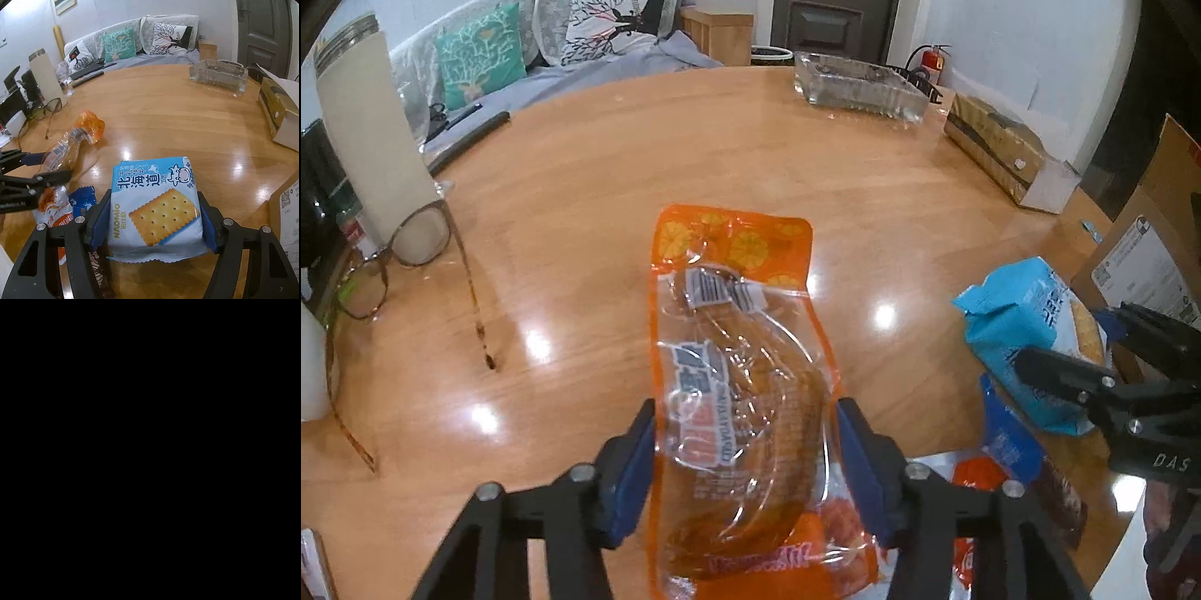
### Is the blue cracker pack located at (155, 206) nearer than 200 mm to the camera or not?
yes

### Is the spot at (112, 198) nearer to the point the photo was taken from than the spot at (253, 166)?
yes

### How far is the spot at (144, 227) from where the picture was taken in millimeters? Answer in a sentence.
Looking through the camera, the spot at (144, 227) is about 81 mm away.

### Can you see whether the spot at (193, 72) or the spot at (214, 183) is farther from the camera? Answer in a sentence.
Between the spot at (193, 72) and the spot at (214, 183), the one lying at greater depth is the spot at (193, 72).

